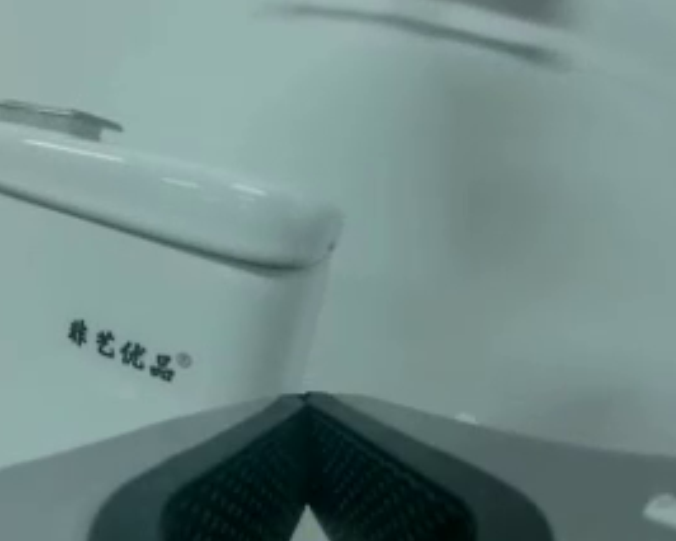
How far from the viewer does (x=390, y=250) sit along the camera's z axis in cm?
36.7

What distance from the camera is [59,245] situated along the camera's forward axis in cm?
12.0

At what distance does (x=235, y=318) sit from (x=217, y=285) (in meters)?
0.01

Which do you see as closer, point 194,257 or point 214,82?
point 194,257

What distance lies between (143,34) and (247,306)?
0.41m

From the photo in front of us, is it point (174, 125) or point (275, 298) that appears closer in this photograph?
point (275, 298)

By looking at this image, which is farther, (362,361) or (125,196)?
(362,361)

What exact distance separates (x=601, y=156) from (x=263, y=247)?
0.37 metres

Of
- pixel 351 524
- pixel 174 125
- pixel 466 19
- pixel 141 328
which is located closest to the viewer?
pixel 351 524

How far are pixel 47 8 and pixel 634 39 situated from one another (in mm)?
726

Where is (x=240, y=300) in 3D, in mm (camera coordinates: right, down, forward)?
(-31, 10, 119)

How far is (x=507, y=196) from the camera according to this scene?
349 millimetres

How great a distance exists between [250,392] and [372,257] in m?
0.26

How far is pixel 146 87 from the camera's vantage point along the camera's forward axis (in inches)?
14.26

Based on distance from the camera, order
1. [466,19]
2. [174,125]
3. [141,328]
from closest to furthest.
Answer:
[141,328] → [466,19] → [174,125]

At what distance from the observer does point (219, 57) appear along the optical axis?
0.35 metres

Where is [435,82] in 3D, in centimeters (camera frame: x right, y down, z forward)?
(9.8, -17.8, 33.8)

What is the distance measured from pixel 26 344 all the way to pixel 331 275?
0.28 m

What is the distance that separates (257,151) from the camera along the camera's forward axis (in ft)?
1.19

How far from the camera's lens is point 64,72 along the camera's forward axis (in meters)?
0.37

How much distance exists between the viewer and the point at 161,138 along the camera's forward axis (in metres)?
0.37

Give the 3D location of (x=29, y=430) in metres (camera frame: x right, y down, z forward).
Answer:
(-0.138, 0.080, 0.142)

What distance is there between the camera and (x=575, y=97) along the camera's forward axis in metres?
0.33
